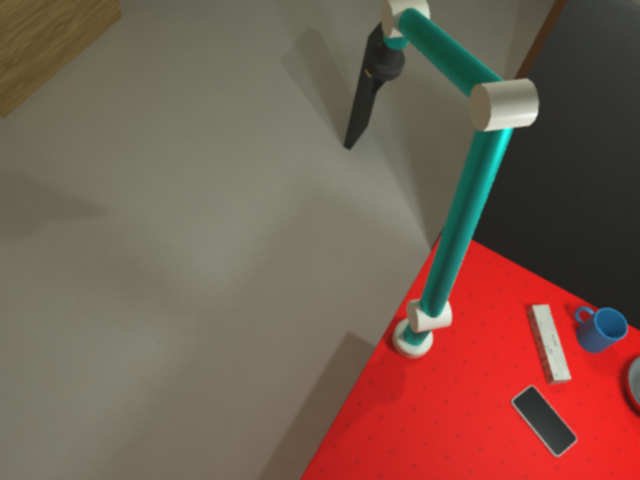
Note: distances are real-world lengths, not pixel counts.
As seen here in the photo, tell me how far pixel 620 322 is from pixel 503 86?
2.926 feet

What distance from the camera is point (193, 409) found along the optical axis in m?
2.07

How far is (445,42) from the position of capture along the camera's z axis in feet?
3.63

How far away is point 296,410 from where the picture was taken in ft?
6.91

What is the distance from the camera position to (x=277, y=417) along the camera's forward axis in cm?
208.8

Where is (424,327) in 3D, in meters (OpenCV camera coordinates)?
(0.230, 0.193, 1.383)

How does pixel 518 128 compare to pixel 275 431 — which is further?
pixel 275 431

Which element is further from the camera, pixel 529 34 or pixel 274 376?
pixel 529 34

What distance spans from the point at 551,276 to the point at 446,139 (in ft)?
2.74

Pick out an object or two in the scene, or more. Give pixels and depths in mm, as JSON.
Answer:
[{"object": "mug", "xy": [605, 323], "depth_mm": 1604}]

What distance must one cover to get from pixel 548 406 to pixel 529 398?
48mm

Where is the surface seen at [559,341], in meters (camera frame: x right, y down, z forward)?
(0.597, 0.253, 1.565)

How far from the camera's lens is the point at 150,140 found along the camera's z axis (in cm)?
258.3

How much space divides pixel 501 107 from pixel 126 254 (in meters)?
1.72

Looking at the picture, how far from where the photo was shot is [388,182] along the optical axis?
2.61m

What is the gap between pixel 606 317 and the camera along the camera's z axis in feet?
5.20

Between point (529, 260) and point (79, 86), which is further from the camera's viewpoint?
point (79, 86)

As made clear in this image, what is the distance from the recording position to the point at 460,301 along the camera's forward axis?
1.63 meters
